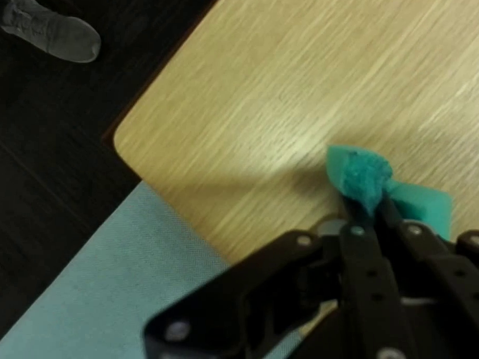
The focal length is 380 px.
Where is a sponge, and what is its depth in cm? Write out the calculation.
Location: (360, 171)
Edges: (326, 157), (450, 228)
Apparent span = sqrt((450 - 326)^2 + (228 - 157)^2) = 143 px
Real span ≈ 5.8 cm
Distance = focal length * real span / apparent span = 380 * 5.8 / 143 = 15.4 cm
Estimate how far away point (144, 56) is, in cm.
93.3
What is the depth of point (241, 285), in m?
0.099
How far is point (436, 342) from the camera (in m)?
0.083
